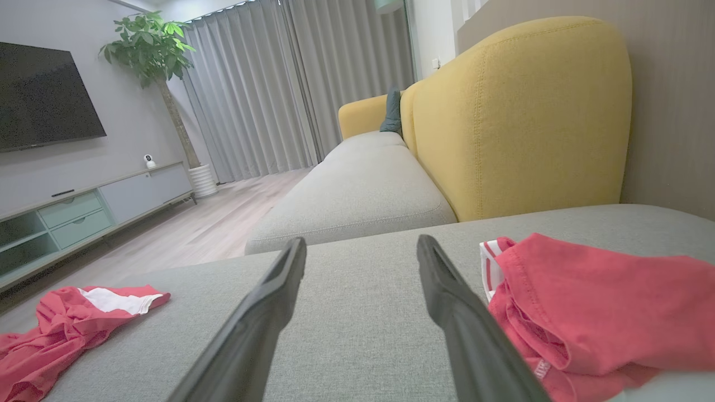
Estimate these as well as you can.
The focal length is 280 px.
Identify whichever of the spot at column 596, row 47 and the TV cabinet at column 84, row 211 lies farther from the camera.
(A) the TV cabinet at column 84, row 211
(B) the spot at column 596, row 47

A

